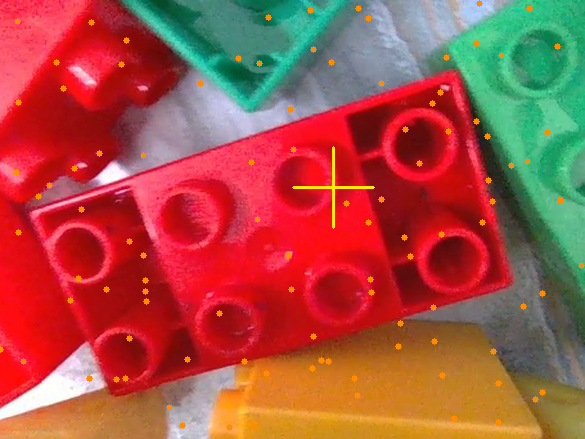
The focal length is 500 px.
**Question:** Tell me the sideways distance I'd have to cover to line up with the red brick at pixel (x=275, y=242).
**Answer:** left: 0.8 centimeters

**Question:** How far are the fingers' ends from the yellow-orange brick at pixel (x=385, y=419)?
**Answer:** 3.3 centimeters

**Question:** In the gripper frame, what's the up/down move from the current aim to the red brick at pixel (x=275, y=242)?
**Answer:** up: 3.7 centimeters

